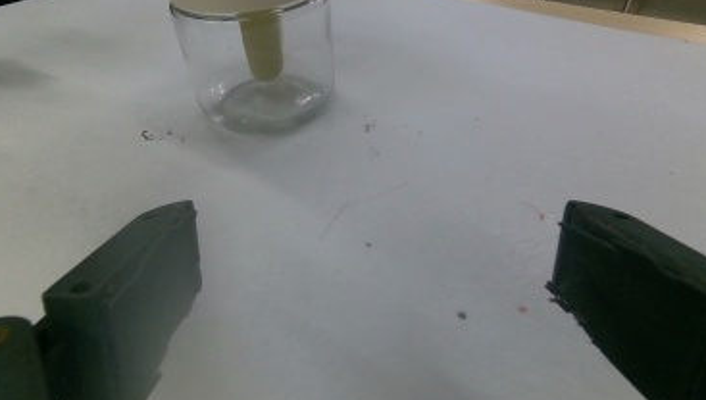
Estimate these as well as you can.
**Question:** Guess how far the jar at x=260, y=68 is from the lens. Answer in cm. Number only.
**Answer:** 21.3

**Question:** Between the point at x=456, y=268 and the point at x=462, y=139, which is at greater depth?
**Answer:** point at x=462, y=139

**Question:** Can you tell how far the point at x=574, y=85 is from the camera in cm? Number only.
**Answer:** 26.6

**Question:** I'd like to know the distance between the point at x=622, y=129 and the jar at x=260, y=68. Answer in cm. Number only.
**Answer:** 19.6

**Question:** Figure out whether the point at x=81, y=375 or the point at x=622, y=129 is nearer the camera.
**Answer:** point at x=81, y=375

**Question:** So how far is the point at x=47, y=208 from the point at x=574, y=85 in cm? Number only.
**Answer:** 30.8

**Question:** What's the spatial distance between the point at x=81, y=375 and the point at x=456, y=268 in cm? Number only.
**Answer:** 13.3

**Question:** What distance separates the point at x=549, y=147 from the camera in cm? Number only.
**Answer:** 22.1

